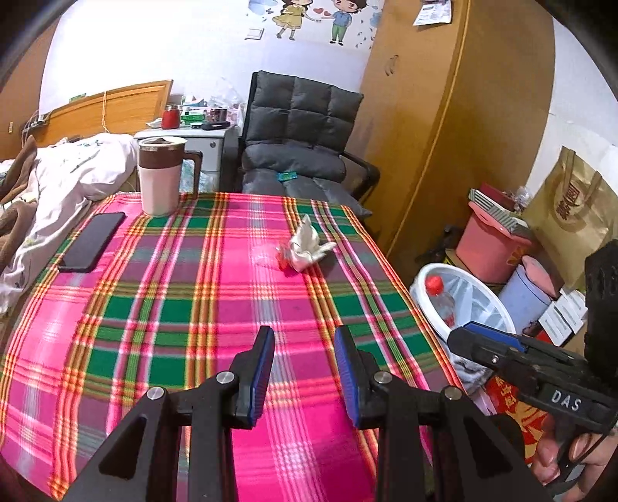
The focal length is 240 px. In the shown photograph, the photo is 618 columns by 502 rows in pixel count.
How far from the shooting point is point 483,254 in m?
0.603

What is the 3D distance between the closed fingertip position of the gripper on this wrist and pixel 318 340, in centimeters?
12.4

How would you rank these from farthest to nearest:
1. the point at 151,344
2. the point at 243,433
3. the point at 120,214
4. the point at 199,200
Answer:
1. the point at 199,200
2. the point at 120,214
3. the point at 151,344
4. the point at 243,433

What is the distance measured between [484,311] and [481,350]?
16.08 inches

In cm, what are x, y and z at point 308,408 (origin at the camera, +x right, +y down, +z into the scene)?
(0.2, 12.2, 18.4)

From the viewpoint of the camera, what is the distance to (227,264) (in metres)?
0.310

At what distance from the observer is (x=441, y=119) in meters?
0.482

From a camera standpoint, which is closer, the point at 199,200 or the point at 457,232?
the point at 199,200

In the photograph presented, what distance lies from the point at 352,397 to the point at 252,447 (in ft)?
0.441

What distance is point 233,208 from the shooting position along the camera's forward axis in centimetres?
43.6

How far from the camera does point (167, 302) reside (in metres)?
0.236

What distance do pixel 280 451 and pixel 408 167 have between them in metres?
0.753

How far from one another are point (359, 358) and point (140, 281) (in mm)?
279

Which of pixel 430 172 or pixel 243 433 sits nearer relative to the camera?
pixel 243 433

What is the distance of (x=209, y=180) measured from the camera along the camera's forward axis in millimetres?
815

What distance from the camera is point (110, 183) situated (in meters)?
0.608

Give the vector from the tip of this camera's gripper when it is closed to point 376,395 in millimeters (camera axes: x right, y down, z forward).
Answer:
(24, 8, -60)

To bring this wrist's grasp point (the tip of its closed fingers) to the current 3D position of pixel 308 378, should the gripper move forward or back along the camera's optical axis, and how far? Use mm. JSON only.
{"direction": "forward", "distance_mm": 79}

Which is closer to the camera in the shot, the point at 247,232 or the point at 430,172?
the point at 247,232

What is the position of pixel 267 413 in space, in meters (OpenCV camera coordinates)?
(-0.033, 0.121, 0.173)

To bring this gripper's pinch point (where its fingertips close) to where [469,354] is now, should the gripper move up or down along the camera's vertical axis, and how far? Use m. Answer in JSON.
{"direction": "down", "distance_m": 0.019}

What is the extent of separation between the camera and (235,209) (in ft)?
1.434

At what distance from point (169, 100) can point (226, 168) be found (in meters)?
0.872

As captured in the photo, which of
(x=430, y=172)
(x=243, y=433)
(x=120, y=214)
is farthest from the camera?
(x=430, y=172)

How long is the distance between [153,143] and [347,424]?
18.42 inches

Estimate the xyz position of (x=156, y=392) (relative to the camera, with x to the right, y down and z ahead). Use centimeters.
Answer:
(-5.2, 4.3, 6.3)

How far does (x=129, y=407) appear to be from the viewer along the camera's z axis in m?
0.134
